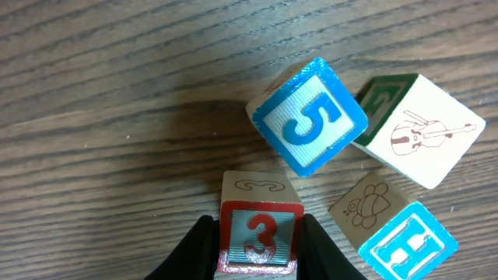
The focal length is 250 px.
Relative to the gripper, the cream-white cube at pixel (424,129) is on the right.
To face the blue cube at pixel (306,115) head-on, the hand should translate 0.8 inches to the right and 1.7 inches up.
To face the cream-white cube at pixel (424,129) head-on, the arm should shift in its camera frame up.
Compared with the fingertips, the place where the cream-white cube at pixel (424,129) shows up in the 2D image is higher.
